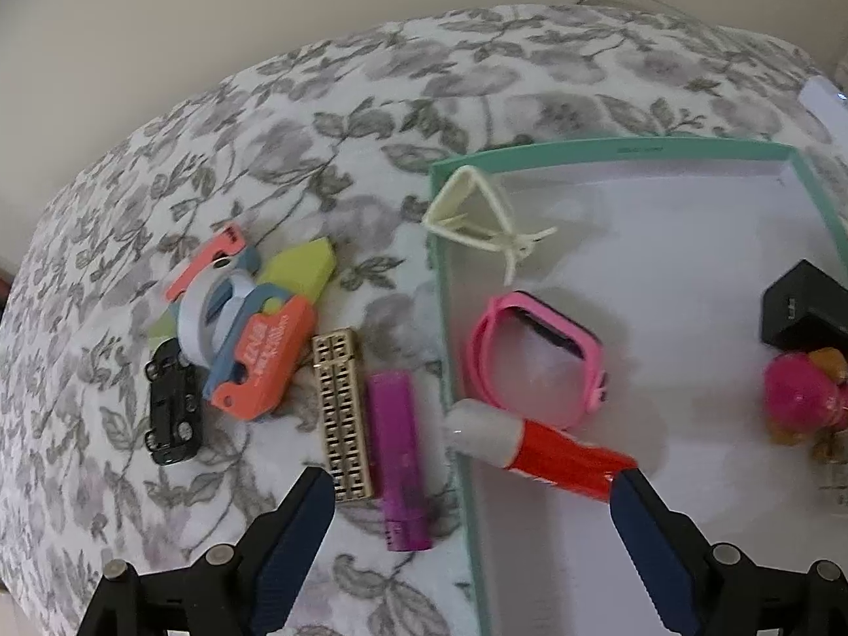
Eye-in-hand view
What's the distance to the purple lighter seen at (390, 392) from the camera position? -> About 180 millimetres from the camera.
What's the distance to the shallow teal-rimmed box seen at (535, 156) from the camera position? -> About 187 millimetres from the camera.
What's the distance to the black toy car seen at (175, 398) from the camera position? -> About 182 millimetres from the camera.
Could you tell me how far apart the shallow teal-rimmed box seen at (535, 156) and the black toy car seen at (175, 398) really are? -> Approximately 237 millimetres.
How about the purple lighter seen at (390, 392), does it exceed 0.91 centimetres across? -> yes
